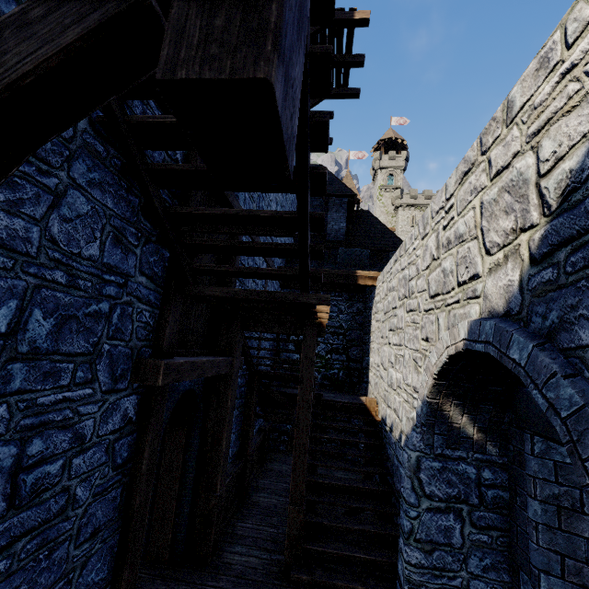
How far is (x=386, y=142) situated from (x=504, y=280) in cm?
6798

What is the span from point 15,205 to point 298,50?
6.53 feet

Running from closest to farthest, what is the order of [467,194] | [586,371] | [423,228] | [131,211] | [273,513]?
1. [586,371]
2. [131,211]
3. [467,194]
4. [423,228]
5. [273,513]

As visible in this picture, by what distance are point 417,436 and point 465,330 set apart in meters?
1.98

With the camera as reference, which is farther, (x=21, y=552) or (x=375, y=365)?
(x=375, y=365)

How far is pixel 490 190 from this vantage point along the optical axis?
2916 mm

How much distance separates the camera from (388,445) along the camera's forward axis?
632 centimetres

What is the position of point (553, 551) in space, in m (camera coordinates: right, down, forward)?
(2.78, 2.76, 3.16)

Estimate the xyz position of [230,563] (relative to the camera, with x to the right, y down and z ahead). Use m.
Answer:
(-1.04, 4.36, 4.77)

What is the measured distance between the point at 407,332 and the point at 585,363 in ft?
12.6

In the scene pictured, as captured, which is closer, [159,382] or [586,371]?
[586,371]

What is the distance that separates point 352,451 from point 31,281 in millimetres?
6528

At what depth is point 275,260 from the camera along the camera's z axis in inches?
438

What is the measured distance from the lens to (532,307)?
7.20ft

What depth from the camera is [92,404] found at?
99.9 inches

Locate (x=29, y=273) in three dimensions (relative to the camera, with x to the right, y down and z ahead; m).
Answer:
(-1.73, -0.14, 1.93)

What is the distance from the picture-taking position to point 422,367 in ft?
14.8

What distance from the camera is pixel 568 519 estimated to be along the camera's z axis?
3143 millimetres

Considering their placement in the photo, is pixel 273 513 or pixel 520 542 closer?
pixel 520 542

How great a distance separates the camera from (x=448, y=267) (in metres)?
3.80

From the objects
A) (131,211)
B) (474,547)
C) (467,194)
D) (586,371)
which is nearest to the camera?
(586,371)

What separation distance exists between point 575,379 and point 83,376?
3.45 metres

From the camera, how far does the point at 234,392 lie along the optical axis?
17.6ft
